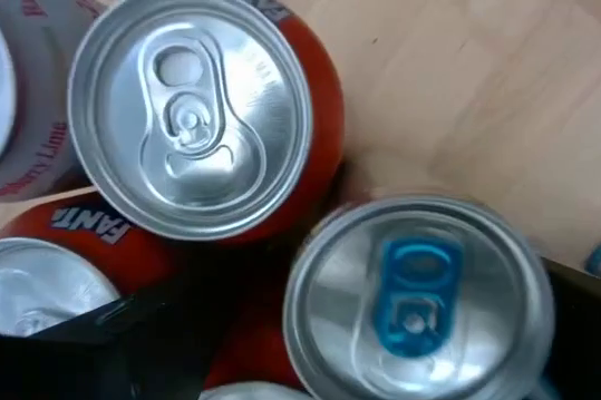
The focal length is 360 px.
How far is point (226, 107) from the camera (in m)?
0.08
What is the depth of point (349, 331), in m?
0.07
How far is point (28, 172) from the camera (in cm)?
8.9
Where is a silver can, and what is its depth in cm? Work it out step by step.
Location: (418, 308)
Edges: (286, 298), (551, 298)
Apparent size = 551 - 286 = 265 px
Physical size ≈ 5.3 cm
Distance = focal length · physical size / apparent size = 360 · 5.3 / 265 = 7.2 cm
